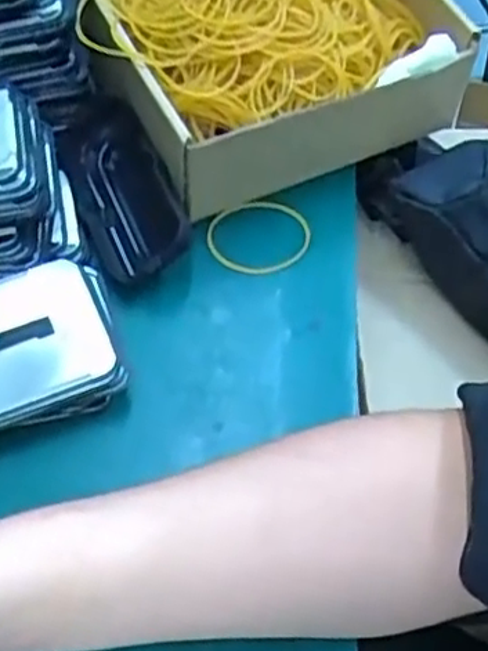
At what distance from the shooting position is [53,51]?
458mm

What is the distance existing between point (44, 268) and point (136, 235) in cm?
6.6

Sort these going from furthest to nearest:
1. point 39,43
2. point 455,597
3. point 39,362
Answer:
point 39,43
point 39,362
point 455,597

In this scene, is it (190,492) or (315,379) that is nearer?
(190,492)

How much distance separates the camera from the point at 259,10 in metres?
0.470

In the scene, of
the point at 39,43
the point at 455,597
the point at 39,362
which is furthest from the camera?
the point at 39,43

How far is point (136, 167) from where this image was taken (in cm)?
48.7

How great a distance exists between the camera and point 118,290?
0.451m

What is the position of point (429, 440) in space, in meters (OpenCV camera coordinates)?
(0.079, 0.049, 0.358)

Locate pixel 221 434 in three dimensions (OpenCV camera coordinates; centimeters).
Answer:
(-1.1, 5.6, 42.9)

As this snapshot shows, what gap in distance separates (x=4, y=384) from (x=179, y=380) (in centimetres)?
8.7

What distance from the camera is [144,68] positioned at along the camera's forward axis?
0.448 metres

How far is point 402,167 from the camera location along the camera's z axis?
0.566 m

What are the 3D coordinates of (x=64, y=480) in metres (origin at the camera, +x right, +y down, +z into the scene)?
(-0.089, 0.077, 0.422)

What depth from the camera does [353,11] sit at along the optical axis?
0.496 metres

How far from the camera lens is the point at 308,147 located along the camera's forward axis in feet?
1.561

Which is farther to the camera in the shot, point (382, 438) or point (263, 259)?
point (263, 259)

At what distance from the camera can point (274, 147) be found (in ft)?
1.520

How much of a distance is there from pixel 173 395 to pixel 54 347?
6.5cm

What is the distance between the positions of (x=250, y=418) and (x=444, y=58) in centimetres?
23.1

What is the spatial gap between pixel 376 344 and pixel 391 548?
192 millimetres

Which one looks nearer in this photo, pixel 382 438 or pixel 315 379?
pixel 382 438
